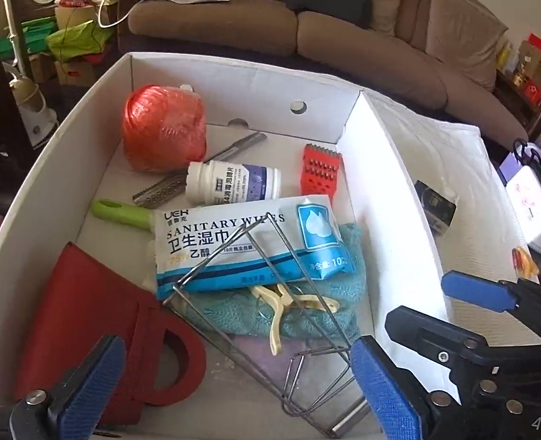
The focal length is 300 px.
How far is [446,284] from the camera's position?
0.594 ft

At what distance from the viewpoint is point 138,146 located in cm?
26.2

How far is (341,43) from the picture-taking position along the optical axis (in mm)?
901

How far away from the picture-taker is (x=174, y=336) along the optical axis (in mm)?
194

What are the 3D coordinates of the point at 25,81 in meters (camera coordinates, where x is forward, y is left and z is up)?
(0.734, 0.882, 0.561)

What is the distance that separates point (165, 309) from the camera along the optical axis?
204 mm

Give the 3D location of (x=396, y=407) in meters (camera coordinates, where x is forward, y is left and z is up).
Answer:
(0.066, -0.037, -0.051)

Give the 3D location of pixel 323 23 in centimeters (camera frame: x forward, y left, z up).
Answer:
(94.0, -22.0, 75.1)

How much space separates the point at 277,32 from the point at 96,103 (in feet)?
2.812

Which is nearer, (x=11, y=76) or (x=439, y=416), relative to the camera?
(x=439, y=416)

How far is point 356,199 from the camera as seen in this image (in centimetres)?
34.9

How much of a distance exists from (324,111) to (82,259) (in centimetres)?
33.7

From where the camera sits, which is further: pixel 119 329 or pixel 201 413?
pixel 201 413

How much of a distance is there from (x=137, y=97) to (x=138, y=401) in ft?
0.875

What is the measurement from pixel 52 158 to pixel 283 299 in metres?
0.212

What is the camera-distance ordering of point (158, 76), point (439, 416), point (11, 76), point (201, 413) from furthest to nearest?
point (11, 76)
point (158, 76)
point (201, 413)
point (439, 416)

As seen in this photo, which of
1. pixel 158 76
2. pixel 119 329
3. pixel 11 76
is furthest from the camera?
pixel 11 76

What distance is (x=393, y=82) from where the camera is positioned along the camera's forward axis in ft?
3.119

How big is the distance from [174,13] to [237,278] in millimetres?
1020

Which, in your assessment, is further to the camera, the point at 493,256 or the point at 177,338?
the point at 493,256

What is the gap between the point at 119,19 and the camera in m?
0.838

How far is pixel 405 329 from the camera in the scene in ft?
0.438

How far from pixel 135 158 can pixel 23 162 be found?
2.462 feet
